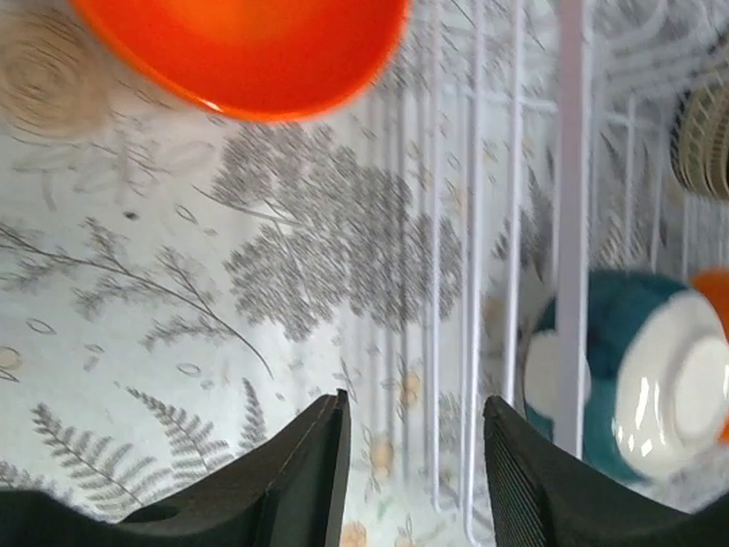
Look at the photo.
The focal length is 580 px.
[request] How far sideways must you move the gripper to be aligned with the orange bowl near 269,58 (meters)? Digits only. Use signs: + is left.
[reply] +0.05
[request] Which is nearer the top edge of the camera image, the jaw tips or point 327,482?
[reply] The jaw tips
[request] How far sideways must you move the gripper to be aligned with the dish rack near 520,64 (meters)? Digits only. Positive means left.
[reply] -0.05
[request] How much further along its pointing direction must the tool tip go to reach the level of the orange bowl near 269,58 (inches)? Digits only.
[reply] 5
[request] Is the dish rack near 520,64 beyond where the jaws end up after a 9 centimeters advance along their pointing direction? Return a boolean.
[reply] True
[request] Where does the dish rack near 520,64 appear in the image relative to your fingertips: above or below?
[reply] Above
